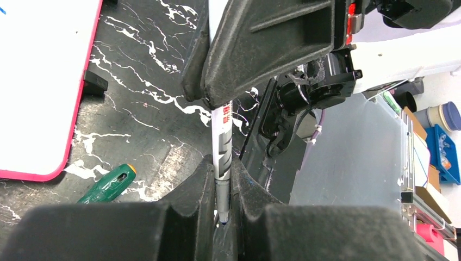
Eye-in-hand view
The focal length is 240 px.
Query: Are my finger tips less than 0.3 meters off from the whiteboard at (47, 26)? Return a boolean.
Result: true
